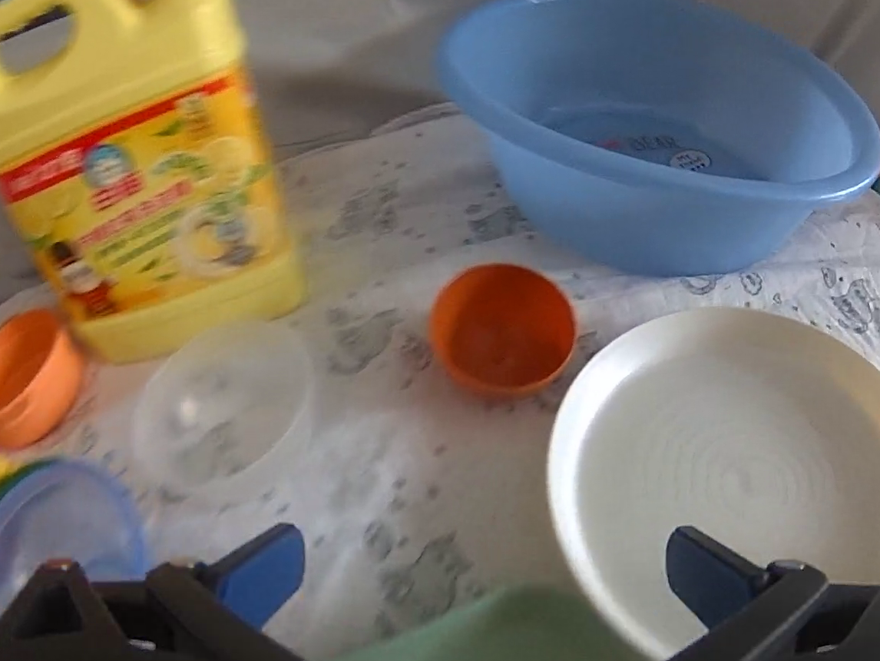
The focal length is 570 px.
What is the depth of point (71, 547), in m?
0.23
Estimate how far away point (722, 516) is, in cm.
22.4
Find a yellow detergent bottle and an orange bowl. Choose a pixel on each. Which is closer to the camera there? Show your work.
Yellow detergent bottle: at (132, 151), depth: about 21.1 cm
Orange bowl: at (501, 327), depth: about 27.6 cm
Depths: 21.1 < 27.6
Closer: yellow detergent bottle
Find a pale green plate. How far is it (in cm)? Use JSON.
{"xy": [485, 636], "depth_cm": 19.9}
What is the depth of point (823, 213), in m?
0.35
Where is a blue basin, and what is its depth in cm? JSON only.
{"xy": [654, 127], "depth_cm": 40.4}
